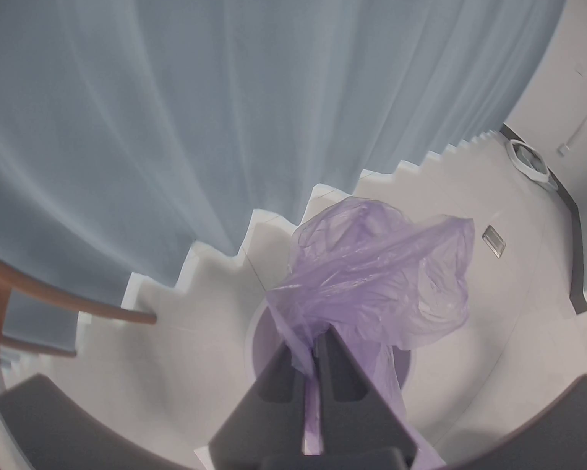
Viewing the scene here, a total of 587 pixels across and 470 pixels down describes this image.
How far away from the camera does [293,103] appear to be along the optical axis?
0.261 meters

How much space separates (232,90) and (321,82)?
0.141 metres

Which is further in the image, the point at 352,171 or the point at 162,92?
the point at 352,171

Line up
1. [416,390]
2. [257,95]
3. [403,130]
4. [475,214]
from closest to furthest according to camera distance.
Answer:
[257,95] < [416,390] < [403,130] < [475,214]

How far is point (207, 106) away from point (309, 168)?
8.03 inches

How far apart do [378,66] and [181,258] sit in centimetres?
60.5

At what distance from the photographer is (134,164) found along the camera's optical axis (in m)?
0.267

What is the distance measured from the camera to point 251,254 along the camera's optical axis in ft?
1.747

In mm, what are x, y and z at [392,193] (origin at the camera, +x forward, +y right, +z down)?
(638, 349, -143)

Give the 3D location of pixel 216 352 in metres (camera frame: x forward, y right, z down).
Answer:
(0.417, -0.183, 0.277)

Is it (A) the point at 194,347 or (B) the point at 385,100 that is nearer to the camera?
(B) the point at 385,100

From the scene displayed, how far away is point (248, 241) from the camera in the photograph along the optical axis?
1.804ft

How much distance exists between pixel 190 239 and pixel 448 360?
757 millimetres

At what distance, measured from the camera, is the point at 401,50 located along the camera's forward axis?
228mm

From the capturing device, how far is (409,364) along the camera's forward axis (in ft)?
0.696

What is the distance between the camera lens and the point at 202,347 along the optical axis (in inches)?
16.55

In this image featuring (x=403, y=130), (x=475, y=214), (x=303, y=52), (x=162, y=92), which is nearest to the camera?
(x=162, y=92)

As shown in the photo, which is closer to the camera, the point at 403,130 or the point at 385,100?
the point at 385,100

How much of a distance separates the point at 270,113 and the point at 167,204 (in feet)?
0.907

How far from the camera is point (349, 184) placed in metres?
0.557

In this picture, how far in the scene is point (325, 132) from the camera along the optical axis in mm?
399

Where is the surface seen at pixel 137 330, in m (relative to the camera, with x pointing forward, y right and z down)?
(0.422, -0.414, 0.255)

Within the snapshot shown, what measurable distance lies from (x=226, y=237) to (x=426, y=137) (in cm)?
71.3
